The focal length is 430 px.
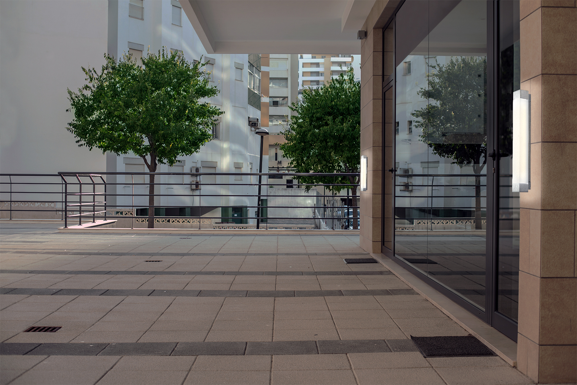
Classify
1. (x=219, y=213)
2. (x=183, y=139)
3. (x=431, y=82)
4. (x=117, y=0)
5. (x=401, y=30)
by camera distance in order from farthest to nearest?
(x=219, y=213)
(x=117, y=0)
(x=183, y=139)
(x=401, y=30)
(x=431, y=82)

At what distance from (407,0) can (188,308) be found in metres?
3.95

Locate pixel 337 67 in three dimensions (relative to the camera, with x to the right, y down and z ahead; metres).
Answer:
(7.83, -20.10, 68.94)

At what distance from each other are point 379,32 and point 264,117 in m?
33.4

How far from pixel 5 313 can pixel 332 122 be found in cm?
1687

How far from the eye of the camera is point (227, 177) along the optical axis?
23.8 metres

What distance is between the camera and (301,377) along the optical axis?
2043 mm

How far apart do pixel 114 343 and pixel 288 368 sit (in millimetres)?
1059

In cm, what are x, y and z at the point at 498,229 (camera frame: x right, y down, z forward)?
(128, 23, 261)

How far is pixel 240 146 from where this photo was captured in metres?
25.2

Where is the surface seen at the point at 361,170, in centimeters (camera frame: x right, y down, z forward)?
(103, -30, 600)

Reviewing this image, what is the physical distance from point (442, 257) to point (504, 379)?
66.3 inches

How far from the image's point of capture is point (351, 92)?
20031 mm

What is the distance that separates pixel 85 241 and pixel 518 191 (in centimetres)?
634

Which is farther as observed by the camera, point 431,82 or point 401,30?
point 401,30

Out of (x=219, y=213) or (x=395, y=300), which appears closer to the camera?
(x=395, y=300)

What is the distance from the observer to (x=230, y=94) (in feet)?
79.8

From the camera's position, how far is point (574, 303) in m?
1.96

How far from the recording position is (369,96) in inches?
227

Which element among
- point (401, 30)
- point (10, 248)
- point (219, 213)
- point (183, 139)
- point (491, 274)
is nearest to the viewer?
point (491, 274)

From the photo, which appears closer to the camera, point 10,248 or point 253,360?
point 253,360

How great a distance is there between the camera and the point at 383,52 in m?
5.64

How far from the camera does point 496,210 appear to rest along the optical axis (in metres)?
2.61
